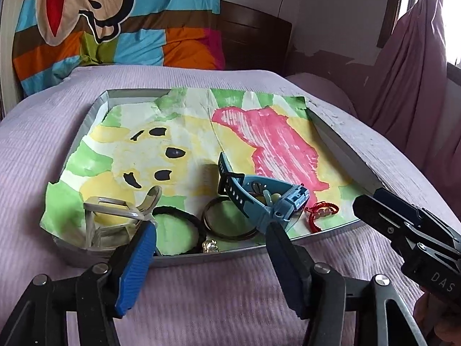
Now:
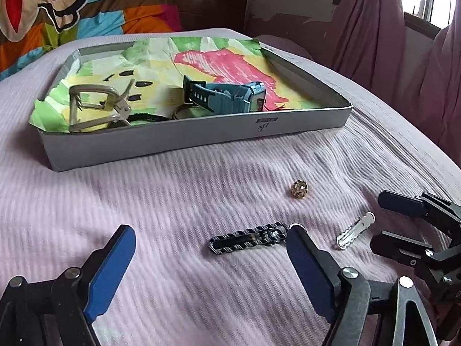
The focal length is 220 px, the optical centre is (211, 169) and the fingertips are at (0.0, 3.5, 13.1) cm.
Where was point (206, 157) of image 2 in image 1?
[232, 274]
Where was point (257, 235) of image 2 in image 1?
out of view
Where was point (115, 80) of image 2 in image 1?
[143, 142]
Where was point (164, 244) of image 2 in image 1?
out of view
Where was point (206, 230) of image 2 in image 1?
out of view
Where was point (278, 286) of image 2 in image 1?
out of view
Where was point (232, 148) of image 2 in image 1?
[261, 264]
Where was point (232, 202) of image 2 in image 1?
[250, 321]
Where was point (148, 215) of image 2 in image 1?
[165, 328]
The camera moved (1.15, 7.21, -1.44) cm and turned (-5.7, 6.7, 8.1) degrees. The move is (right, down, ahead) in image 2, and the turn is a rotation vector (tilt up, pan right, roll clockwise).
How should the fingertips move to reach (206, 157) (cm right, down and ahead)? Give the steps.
Same point in image 1: (232, 274)
Lens distortion: too large to triangulate
Depth ≈ 17.5 cm
Right of the camera = (x − centre x) × depth ÷ focal length = (206 − 211) × 17.5 ÷ 220 = -0.4 cm
Down from the camera = (y − centre y) × depth ÷ focal length = (157 − 169) × 17.5 ÷ 220 = -1.0 cm
From the fingertips = (right, down, depth) − fingertips = (-0.4, -1.0, 17.5) − (0.0, 3.5, 13.1) = (-0.4, -4.5, 4.4) cm
Between the fingers? no
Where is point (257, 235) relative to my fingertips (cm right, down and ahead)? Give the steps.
Same point in image 1: out of view, so can't triangulate
Depth ≈ 14.5 cm
Right of the camera ≈ 3.2 cm
Down from the camera ≈ 4.5 cm
From the fingertips = (right, down, depth) − fingertips = (3.2, 4.5, 14.5) − (0.0, 3.5, 13.1) = (3.2, 1.0, 1.4) cm
Between the fingers? maybe
